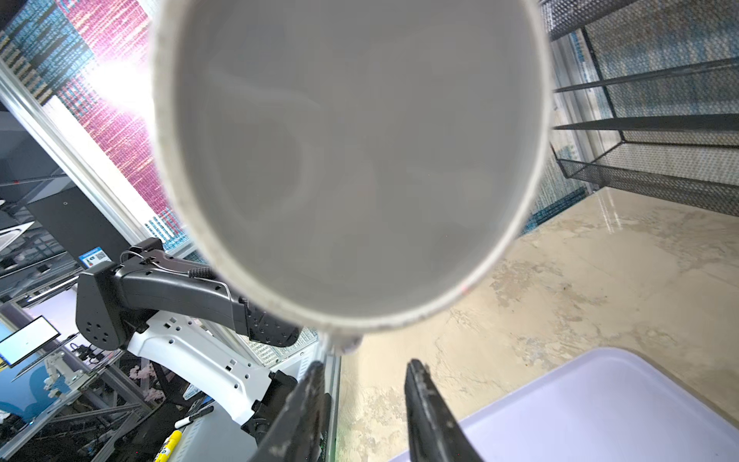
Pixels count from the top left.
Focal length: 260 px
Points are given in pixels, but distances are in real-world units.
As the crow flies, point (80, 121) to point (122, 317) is 515 mm.
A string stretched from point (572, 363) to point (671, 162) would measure 386 mm.
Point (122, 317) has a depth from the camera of 344 mm.
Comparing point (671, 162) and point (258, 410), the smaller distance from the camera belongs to point (258, 410).
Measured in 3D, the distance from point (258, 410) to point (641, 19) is 796 mm.
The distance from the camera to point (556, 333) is 379 mm.
